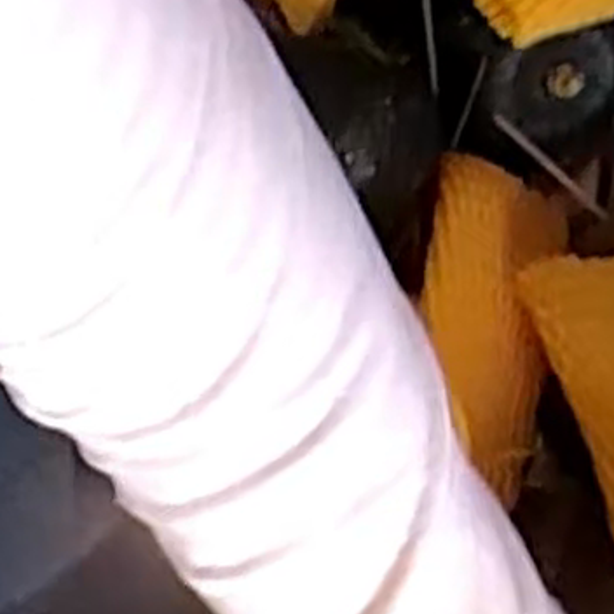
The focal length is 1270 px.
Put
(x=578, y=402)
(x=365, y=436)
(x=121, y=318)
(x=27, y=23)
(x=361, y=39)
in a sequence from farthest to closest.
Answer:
(x=361, y=39), (x=578, y=402), (x=365, y=436), (x=121, y=318), (x=27, y=23)

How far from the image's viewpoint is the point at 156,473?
0.225 m

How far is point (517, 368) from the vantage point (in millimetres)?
504

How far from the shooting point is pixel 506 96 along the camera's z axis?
0.535m

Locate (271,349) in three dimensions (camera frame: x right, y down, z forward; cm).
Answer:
(-0.6, 0.7, 21.2)

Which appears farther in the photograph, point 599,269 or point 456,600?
point 599,269

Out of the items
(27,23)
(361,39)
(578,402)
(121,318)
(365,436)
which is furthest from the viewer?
(361,39)

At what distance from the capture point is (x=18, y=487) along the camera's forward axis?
36.5cm

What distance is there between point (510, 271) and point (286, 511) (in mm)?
296

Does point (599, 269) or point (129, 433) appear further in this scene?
point (599, 269)

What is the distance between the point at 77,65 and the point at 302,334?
0.197 feet

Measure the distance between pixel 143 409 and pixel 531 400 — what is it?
0.319 m

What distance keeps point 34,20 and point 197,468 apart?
0.275 feet

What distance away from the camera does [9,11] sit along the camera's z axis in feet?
0.571

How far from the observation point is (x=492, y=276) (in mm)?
502

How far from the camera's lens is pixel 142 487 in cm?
23.0

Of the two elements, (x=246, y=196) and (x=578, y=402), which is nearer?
(x=246, y=196)

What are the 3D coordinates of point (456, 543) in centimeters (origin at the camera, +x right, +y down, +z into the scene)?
(2.8, 4.5, 24.3)

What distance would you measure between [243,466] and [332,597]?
34 mm

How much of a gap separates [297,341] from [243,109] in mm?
39

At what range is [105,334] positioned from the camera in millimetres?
206

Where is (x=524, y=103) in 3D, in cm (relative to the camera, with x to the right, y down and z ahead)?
(8.8, -8.3, 53.5)

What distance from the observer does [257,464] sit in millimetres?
221
